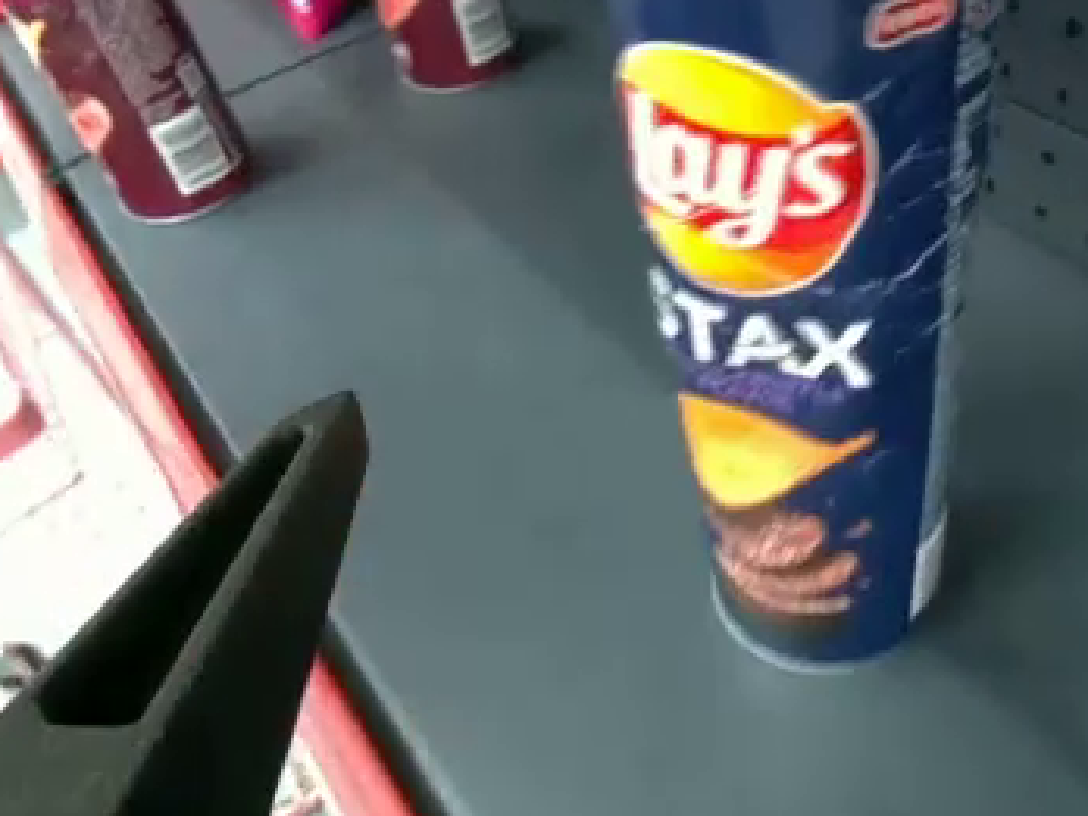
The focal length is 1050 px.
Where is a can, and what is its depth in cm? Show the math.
Pixel: (126, 39)
Opposite edges: (46, 75), (169, 0)
Size in pixels = √((169 - 46)² + (75 - 0)²) = 144 px
Physical size ≈ 5.8 cm
Distance from the camera = focal length · physical size / size in pixels = 1050 · 5.8 / 144 = 42.3 cm
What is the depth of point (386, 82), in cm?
54.1
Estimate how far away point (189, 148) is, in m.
0.464
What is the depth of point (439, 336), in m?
0.402
